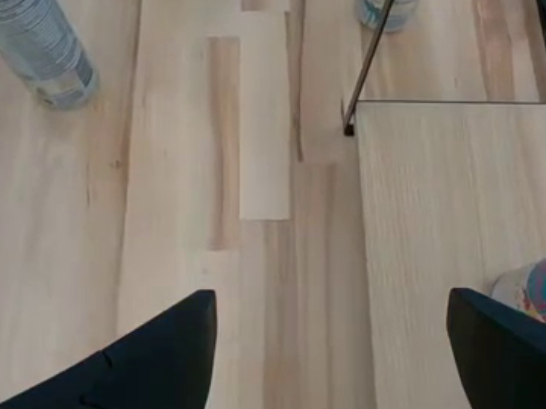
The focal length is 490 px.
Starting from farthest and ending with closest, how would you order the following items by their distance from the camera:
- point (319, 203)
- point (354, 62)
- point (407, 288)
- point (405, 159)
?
point (354, 62), point (319, 203), point (405, 159), point (407, 288)

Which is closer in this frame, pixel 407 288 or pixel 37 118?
pixel 407 288

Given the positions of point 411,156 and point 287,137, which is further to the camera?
point 287,137

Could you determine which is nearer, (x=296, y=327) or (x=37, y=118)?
(x=296, y=327)

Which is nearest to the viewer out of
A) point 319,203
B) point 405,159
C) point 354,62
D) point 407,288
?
point 407,288

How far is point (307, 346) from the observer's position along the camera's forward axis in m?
0.38

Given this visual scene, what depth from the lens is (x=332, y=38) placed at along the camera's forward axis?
46.6cm

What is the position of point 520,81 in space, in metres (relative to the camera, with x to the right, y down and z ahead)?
(0.234, -0.116, 0.457)

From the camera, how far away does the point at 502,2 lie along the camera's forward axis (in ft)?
1.59

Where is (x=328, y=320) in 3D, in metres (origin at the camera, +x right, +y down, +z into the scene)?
(0.044, 0.091, 0.385)

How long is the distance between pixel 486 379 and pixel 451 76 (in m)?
0.42

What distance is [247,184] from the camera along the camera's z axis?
41.9cm

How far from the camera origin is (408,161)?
0.38 metres

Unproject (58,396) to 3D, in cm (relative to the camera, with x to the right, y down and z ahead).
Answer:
(-2.6, 2.4, 6.1)

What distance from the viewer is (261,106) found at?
44.2cm

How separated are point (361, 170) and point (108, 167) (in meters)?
0.21

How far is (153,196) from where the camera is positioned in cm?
41.4

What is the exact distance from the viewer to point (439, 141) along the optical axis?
15.19 inches

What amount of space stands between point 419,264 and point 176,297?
0.616 ft

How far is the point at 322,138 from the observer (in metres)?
0.43

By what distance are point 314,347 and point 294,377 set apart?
0.03m

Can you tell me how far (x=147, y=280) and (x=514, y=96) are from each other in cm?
36.7

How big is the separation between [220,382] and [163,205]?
0.15 meters
